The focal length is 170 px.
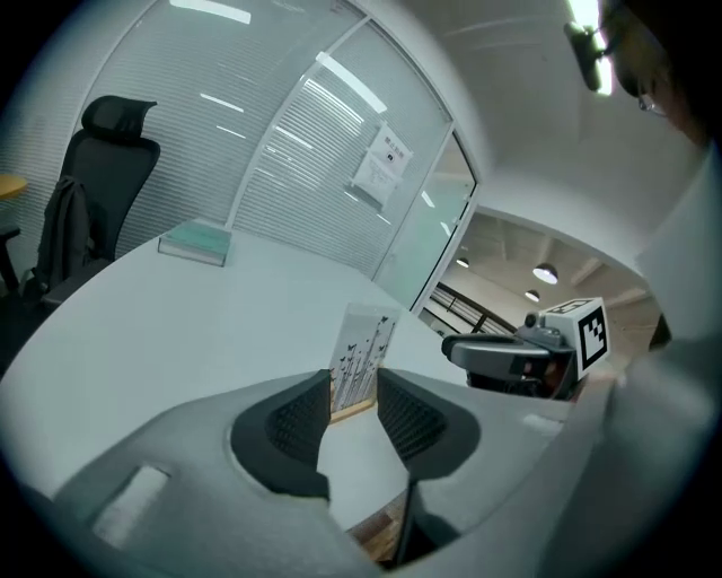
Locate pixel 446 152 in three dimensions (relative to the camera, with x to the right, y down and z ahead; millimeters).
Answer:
(822, -1271, 1259)

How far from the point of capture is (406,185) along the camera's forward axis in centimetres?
114.7

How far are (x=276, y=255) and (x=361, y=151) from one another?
0.805m

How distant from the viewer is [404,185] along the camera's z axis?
44.69 inches

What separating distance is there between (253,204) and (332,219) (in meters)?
0.452

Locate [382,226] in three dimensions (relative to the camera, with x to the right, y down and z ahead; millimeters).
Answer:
(177, -451, 1212)

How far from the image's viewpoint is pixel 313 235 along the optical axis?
0.968 meters

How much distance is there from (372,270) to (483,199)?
1.805 meters

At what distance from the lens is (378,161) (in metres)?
0.942

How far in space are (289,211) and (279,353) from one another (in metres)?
0.826

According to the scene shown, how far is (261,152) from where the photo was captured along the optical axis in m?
0.616

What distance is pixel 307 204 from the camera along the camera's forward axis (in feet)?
2.858

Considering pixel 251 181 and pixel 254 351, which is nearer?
pixel 254 351

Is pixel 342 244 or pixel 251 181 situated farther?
pixel 342 244

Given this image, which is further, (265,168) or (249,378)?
(265,168)

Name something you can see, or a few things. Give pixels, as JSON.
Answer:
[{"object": "card stand", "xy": [364, 351]}]

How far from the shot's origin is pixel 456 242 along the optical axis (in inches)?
73.58

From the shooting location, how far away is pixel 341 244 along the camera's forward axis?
1.097 meters
